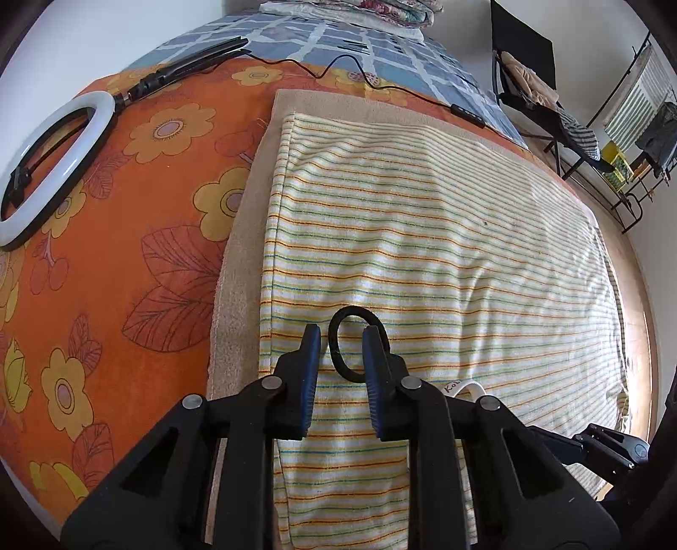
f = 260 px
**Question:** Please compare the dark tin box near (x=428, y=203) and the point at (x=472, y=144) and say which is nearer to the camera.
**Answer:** can't see any dark tin box

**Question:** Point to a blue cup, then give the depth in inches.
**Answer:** blue cup not visible

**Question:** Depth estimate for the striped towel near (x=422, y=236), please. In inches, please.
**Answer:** 7.1 inches

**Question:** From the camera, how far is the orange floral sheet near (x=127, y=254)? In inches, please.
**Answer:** 5.6 inches

